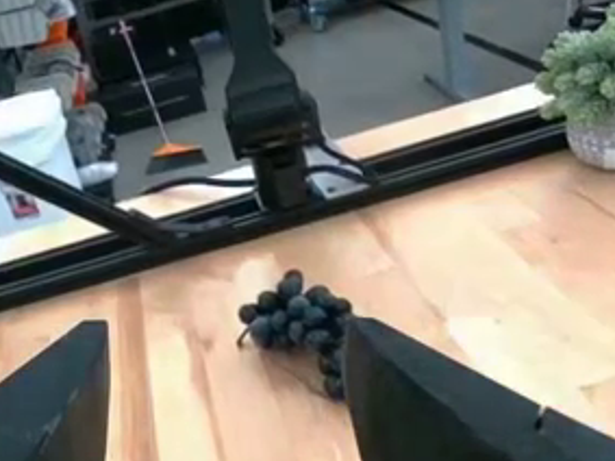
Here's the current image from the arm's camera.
3D distance between the surface at (444, 270) and the surface at (285, 33) = 157.1in.
3D distance between the surface at (111, 214) and the surface at (151, 285) = 3.2in.
3D distance between the surface at (183, 33) and the surface at (135, 31) = 11.9in.
the surface at (151, 285)/the surface at (135, 31) farther from lens = The surface at (135, 31).
